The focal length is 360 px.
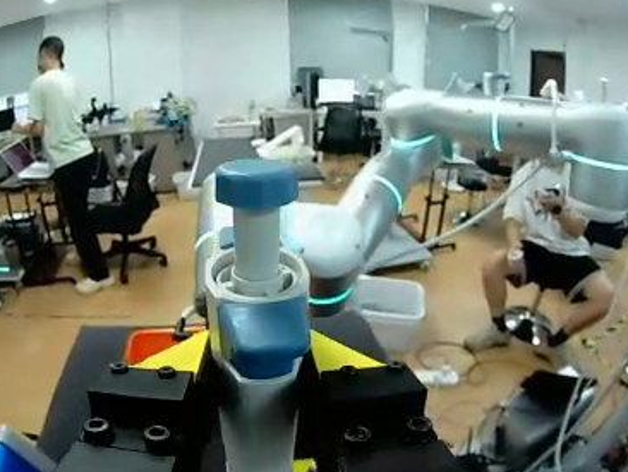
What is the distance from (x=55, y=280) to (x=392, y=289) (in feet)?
7.247

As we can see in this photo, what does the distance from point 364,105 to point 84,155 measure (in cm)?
401.8

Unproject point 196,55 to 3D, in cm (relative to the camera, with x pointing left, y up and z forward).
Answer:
(158.0, 250.3, 442.6)

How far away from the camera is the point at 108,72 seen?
13.837 ft

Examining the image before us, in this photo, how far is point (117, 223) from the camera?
2.142 meters

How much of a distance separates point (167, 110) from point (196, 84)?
130.2 centimetres

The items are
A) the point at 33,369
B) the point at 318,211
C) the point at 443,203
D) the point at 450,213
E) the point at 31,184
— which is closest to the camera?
the point at 318,211

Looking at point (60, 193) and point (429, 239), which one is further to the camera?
point (429, 239)

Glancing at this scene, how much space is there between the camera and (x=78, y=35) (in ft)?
12.521

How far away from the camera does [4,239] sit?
6.281 ft

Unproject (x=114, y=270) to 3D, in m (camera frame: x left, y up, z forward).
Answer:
(1.408, -0.276, 2.317)

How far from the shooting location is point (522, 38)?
540.2 cm

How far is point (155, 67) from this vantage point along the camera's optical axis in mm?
4254

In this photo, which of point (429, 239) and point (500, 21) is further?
point (500, 21)

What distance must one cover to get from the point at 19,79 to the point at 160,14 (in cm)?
247.4

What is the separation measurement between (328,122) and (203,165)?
2.466m

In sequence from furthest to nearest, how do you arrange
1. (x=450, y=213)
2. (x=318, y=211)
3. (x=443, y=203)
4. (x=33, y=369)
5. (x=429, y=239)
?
(x=450, y=213), (x=429, y=239), (x=443, y=203), (x=33, y=369), (x=318, y=211)

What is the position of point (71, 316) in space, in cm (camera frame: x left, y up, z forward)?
(143.4, -53.5, 181.6)

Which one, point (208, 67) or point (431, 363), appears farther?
point (208, 67)

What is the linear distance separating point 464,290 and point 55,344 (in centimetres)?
254.2

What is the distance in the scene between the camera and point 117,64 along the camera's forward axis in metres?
4.219

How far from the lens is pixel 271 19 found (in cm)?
454.8

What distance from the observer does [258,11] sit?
443.6 cm
